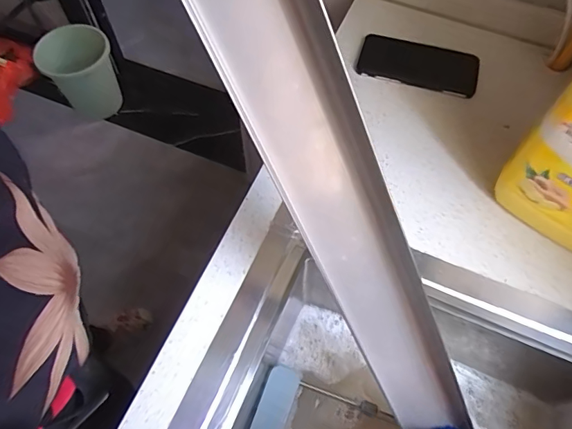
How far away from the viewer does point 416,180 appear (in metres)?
0.553

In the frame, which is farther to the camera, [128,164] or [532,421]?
[128,164]

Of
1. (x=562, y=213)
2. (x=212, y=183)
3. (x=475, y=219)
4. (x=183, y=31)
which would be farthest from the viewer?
(x=183, y=31)

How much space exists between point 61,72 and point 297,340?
1198 mm

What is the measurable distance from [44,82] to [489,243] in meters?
1.644

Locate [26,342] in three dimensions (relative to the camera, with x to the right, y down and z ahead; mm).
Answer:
(-155, 77, 266)

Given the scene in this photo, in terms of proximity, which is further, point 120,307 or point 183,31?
point 183,31

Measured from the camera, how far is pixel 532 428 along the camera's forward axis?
56.2 centimetres

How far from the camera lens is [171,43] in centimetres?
173.1

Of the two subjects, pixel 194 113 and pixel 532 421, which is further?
pixel 194 113

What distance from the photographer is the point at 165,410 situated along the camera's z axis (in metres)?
0.434

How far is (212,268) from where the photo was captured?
1.633ft

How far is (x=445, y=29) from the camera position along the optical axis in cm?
69.2

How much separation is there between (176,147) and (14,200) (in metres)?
1.241

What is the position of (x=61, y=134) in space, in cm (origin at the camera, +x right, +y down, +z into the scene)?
(-78.0, -27.8, 154.8)

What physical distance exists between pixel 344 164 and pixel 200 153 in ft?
4.082

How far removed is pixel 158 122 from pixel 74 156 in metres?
0.302

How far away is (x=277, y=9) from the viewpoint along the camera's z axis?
25.9cm

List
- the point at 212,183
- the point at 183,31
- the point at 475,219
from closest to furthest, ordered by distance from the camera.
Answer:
the point at 475,219, the point at 212,183, the point at 183,31

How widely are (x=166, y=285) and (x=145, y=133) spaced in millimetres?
562

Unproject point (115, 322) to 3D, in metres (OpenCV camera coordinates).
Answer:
(-0.463, 0.294, 1.208)

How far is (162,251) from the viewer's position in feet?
4.524

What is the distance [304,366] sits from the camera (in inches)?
23.44
